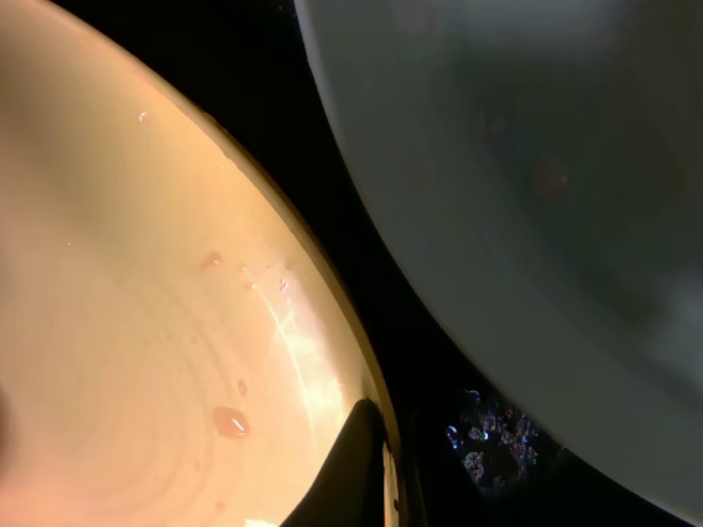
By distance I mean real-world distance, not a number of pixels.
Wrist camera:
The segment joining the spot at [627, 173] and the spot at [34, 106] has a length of 4.3in.
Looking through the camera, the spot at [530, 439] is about 3.8in away.
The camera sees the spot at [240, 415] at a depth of 4.1in.
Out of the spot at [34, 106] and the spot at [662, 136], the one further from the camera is the spot at [34, 106].
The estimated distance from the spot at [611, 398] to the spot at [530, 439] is 0.9in.
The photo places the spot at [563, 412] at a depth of 3.1in.
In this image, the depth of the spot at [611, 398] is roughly 3.1in.
